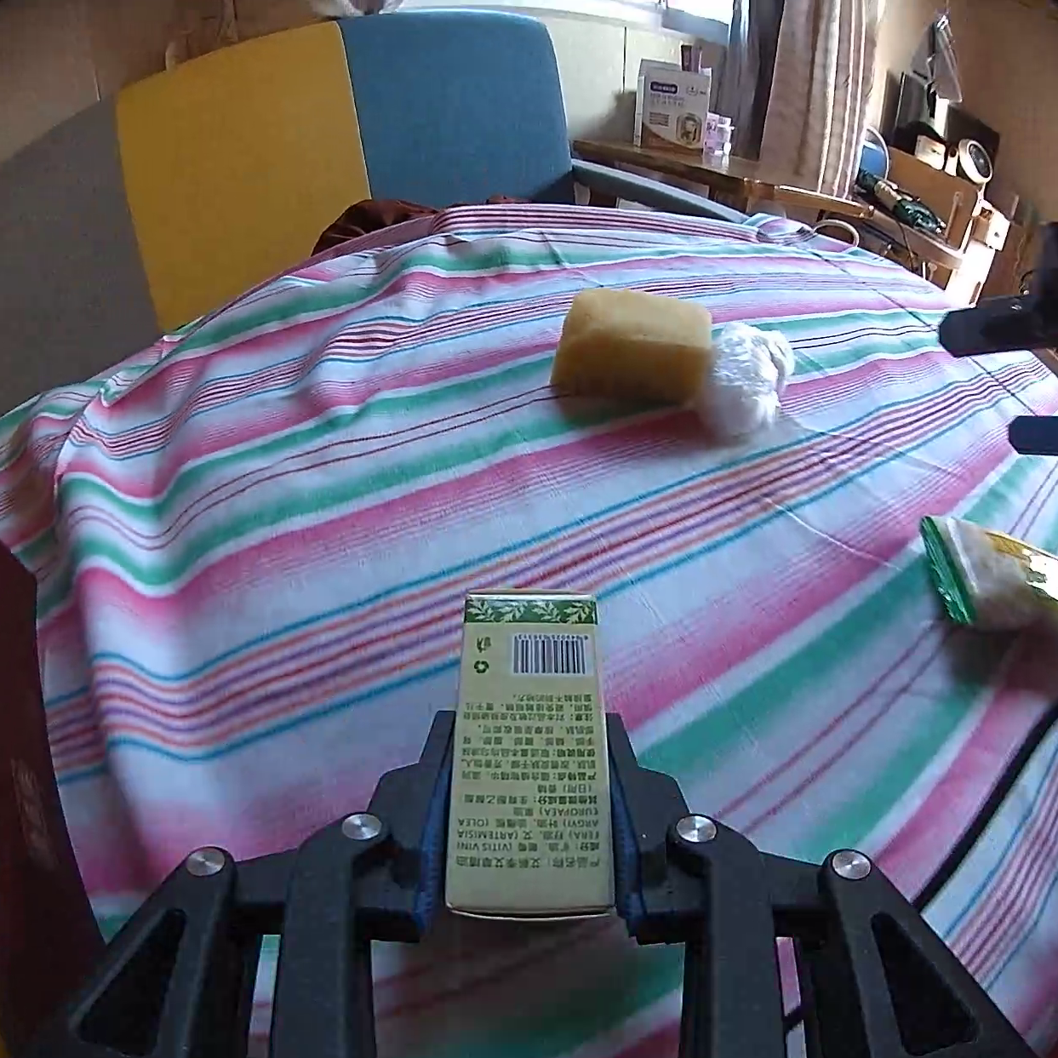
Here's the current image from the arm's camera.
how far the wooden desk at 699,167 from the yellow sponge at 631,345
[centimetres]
~83.8 centimetres
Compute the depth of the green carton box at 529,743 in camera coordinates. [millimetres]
~93 millimetres
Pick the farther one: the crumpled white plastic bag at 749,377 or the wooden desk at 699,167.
the wooden desk
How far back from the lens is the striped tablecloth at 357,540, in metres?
~0.167 metres
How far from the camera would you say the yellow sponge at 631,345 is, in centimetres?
~20.0 centimetres
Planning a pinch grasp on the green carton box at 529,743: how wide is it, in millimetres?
~28 millimetres
